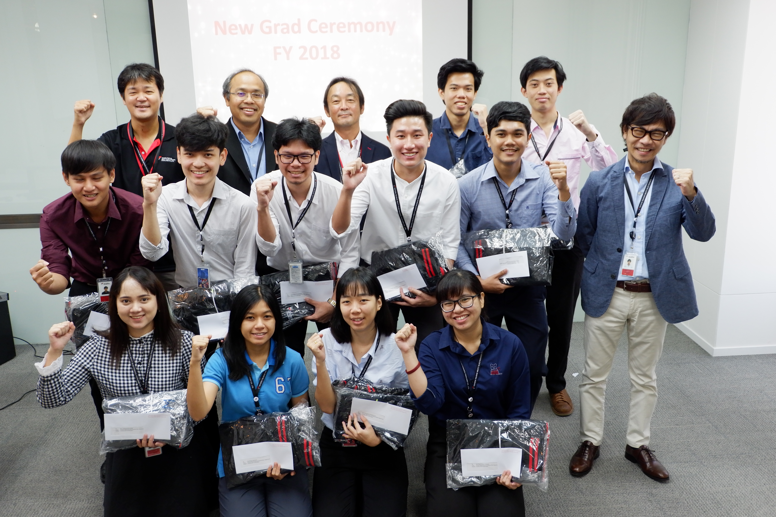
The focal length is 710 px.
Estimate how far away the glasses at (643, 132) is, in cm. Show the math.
Edge pixels: (629, 129), (667, 134)
True size parallel to the image plane ≈ 15.1 cm
Size in the image = √((667 − 629)² + (134 − 129)²) = 38 px
Distance = focal length × true size ÷ size in the image = 710 × 15.1 ÷ 38 = 282.1 cm
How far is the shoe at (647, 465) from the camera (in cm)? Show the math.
Edge pixels: (625, 445), (667, 480)
True size parallel to the image plane ≈ 24.6 cm
Size in the image = √((667 − 625)² + (480 − 445)²) = 55 px
Distance = focal length × true size ÷ size in the image = 710 × 24.6 ÷ 55 = 317.6 cm
